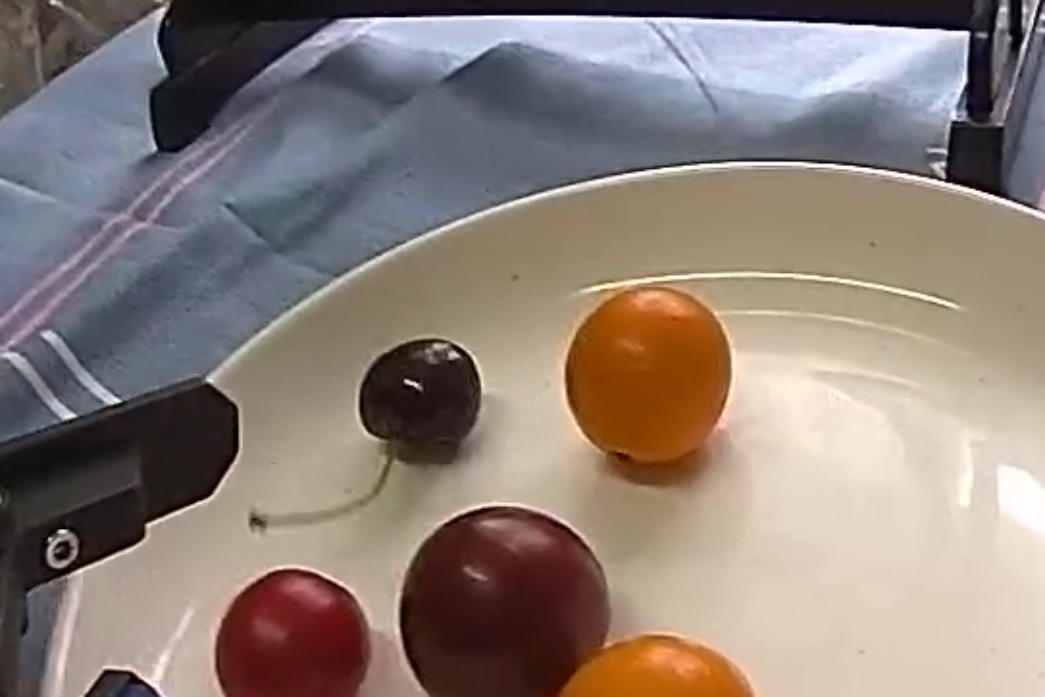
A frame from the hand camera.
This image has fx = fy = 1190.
With the gripper camera view in mind, would the dark cherry be narrower than 1 cm? True or false?
Answer: false
Using the wrist camera's axes, express the position of the dark plum seen at (501,619) relative to the dark cherry seen at (418,389) as left/right, up/down and forward/back distances. Give it in centimetres. Positive means right and up and forward.
Answer: 2.6, -3.9, -6.9
